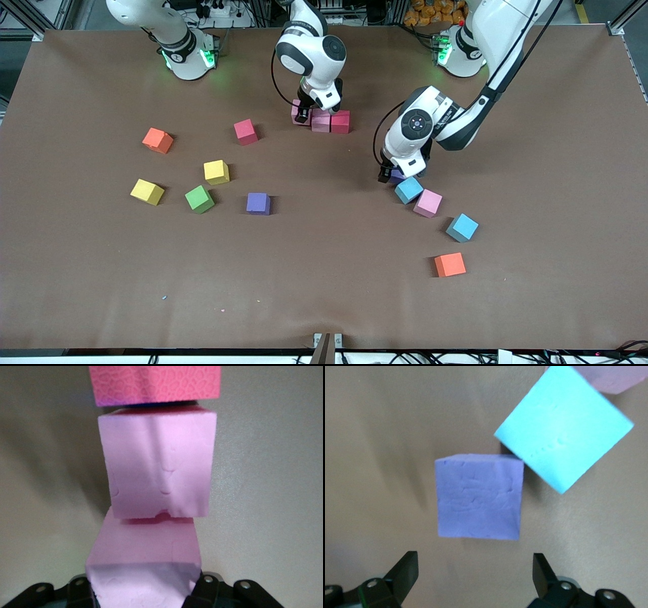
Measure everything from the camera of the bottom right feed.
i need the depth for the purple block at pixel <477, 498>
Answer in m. ~0.14 meters
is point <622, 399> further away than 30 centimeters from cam No
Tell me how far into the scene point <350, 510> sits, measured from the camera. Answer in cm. ~23 centimeters
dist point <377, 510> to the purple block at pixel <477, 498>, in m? ~0.15 meters
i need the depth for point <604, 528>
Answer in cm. ~19 centimeters
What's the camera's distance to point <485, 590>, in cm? ~23 centimeters
